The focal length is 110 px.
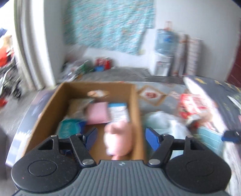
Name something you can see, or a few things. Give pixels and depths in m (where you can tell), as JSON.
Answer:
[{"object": "folded pink cloth", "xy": [97, 113], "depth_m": 0.395}, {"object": "pink plush", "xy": [118, 140], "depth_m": 0.263}, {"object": "open cardboard box", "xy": [136, 105], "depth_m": 0.329}, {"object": "water dispenser", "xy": [164, 45]}, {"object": "white-and-blue packet", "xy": [118, 112], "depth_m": 0.422}, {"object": "teal pouch", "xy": [69, 128], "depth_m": 0.322}]

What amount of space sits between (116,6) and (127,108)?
1.608 meters

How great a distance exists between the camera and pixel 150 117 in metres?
0.313

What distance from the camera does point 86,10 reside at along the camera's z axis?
1.184 meters

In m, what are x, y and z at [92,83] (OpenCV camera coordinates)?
(-0.114, -0.074, 0.420)

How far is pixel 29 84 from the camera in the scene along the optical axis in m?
1.192

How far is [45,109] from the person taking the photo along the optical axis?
28.2 cm

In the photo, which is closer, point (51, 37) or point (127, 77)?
point (51, 37)

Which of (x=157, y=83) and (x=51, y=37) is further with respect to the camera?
(x=51, y=37)

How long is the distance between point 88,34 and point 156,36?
40.91 inches

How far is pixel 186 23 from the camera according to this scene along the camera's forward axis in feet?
4.260

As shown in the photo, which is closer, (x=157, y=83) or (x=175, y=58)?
(x=157, y=83)

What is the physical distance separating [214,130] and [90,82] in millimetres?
589

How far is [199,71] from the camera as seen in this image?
1879 mm

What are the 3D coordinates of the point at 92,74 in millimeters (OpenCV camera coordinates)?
(-445, -432, 1659)

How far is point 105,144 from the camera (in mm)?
329

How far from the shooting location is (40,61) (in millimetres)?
1128

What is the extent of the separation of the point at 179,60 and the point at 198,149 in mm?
1965
